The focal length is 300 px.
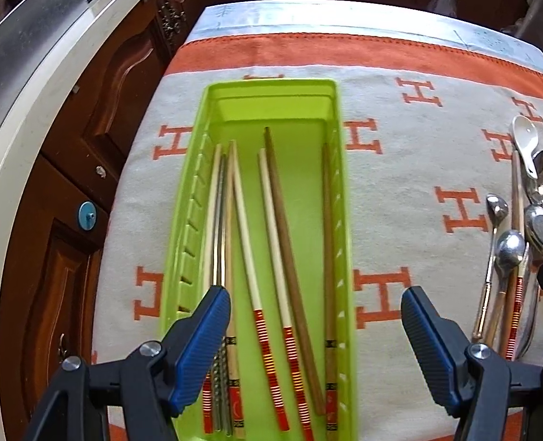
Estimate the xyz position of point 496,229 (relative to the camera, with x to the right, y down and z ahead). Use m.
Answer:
(0.201, 0.009, 0.210)

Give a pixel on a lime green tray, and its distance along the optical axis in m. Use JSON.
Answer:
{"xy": [338, 198], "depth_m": 0.204}

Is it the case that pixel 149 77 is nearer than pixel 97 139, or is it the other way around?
pixel 97 139

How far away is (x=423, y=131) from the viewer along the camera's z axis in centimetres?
26.0

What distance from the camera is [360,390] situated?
0.179 meters

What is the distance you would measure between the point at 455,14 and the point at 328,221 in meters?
1.023

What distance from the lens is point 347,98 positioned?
28.4 cm

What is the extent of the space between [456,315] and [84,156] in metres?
0.449

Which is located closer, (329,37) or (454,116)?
(454,116)

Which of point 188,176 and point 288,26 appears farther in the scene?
point 288,26

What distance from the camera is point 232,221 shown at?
0.781ft

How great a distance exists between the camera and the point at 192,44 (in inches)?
13.81

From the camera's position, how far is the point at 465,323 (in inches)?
7.32

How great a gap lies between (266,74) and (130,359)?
0.316m

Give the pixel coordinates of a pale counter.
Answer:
(29,105)

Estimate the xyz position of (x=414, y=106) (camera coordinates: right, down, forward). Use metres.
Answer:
(0.151, -0.124, 0.274)

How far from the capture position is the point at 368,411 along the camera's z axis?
0.171 meters

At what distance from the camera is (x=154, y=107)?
12.03 inches

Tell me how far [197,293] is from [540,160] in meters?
0.359
